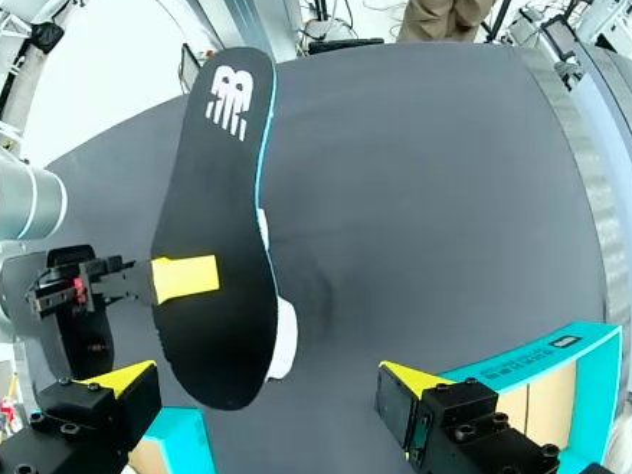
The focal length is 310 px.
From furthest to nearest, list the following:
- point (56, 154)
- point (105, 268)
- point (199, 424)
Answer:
point (56, 154) → point (199, 424) → point (105, 268)

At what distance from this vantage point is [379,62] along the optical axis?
1.832ft

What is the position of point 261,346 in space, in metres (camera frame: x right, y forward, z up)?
(-0.034, 0.183, -0.070)

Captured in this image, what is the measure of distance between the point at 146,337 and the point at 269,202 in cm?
35.1

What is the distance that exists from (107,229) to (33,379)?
526mm

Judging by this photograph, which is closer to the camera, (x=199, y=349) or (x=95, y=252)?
(x=199, y=349)

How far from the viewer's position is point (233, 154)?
183 millimetres

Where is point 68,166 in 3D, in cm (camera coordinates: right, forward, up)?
(-64.1, 59.1, 20.1)

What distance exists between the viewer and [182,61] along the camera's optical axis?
3.318ft

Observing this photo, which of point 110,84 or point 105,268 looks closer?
point 105,268

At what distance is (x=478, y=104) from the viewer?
527mm

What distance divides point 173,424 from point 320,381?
0.258 meters

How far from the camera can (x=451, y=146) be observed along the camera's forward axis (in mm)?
514

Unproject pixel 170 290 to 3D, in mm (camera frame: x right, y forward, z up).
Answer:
(-85, 163, -31)

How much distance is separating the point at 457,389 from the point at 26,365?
3.277 feet

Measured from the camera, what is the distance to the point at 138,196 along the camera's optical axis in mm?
547

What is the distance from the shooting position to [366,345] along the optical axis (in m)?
0.465

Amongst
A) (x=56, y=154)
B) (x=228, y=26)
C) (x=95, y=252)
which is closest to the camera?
(x=95, y=252)

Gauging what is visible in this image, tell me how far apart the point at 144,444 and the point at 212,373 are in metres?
0.506

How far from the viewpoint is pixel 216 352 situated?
0.184 meters

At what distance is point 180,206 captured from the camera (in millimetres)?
185

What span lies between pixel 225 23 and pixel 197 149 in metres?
0.778

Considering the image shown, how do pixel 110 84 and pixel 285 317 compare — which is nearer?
pixel 285 317
